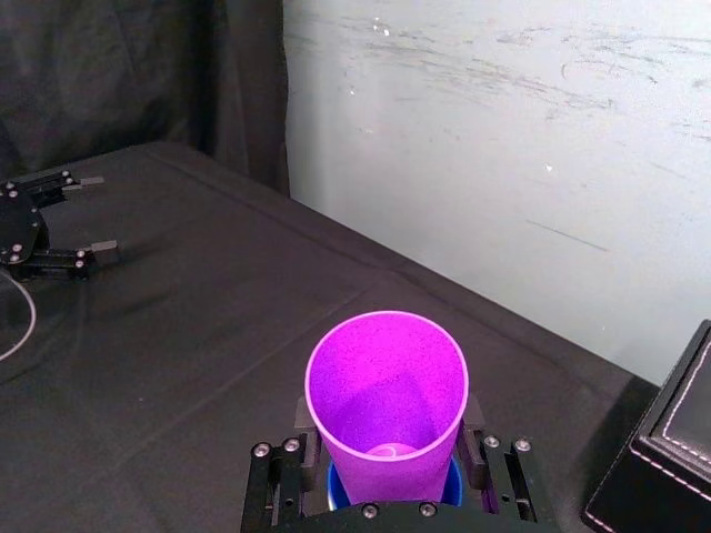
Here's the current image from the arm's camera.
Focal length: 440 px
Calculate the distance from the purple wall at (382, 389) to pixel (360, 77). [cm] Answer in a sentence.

Pixel (360, 77) lies at a distance from the purple wall at (382, 389) of about 72 cm.

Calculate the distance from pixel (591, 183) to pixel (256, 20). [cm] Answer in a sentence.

Pixel (256, 20) lies at a distance from pixel (591, 183) of about 60 cm.

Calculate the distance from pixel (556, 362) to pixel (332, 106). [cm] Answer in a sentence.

Pixel (332, 106) lies at a distance from pixel (556, 362) of about 68 cm.

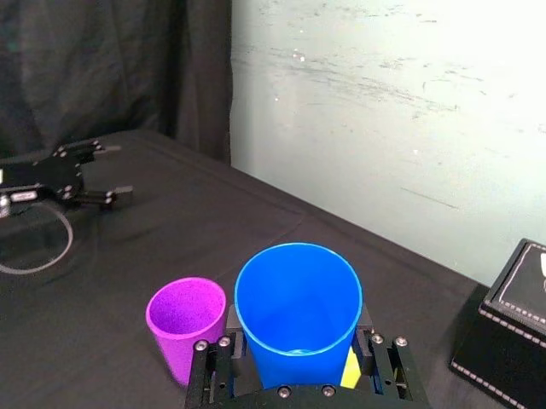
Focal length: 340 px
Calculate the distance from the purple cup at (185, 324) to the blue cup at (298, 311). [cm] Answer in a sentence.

The blue cup at (298, 311) lies at a distance from the purple cup at (185, 324) of about 17 cm.

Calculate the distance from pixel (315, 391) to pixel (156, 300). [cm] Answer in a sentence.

Pixel (156, 300) lies at a distance from pixel (315, 391) of about 21 cm.

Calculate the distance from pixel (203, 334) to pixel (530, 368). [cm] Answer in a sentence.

Pixel (530, 368) lies at a distance from pixel (203, 334) of about 26 cm.

